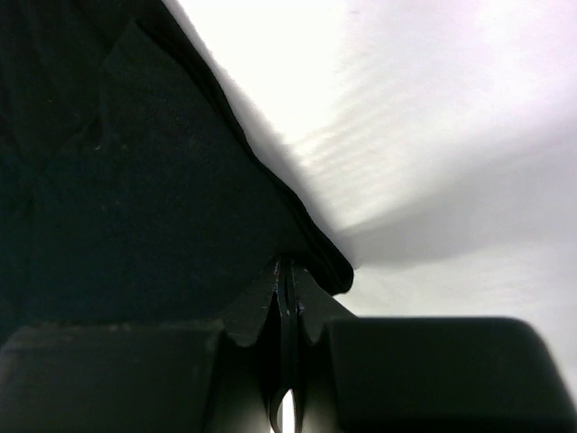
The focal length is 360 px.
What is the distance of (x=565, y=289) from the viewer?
12.4 centimetres

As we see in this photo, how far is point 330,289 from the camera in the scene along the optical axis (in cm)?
14.9

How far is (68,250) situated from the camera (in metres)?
0.190

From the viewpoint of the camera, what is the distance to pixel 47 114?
0.156 meters

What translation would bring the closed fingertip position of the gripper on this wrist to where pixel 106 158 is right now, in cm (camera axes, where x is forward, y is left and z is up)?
(0.7, 7.9, 4.6)

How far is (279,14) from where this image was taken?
0.365 feet

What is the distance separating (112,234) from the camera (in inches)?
6.88

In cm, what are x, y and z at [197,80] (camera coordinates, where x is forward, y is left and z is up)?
(12.9, 3.2, 4.9)

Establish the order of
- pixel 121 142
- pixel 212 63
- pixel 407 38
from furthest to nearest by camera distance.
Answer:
pixel 121 142
pixel 212 63
pixel 407 38

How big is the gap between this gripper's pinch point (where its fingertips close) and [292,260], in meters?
0.011

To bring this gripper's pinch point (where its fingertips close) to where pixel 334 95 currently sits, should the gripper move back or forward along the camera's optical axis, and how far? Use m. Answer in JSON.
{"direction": "back", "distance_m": 0.031}

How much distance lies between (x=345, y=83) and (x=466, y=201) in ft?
0.187

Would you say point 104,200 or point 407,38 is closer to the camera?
point 407,38

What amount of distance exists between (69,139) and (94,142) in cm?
1.4

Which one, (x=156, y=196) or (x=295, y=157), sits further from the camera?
(x=156, y=196)

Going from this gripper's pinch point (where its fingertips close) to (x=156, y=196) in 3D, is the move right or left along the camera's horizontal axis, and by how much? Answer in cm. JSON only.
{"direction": "left", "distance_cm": 5.7}

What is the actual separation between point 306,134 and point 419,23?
48mm

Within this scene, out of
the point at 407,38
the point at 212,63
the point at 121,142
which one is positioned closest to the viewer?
the point at 407,38

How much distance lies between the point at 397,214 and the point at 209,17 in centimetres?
9.4

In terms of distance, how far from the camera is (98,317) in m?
0.204

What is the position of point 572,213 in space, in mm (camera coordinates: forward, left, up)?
(112, -91, 1)

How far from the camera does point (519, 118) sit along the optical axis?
0.104 metres

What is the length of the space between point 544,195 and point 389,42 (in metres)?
0.069

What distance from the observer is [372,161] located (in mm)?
124

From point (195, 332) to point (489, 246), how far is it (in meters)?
0.123

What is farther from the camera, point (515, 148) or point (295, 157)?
point (295, 157)

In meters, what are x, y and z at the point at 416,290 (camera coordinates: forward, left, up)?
(0.143, -0.053, -0.031)
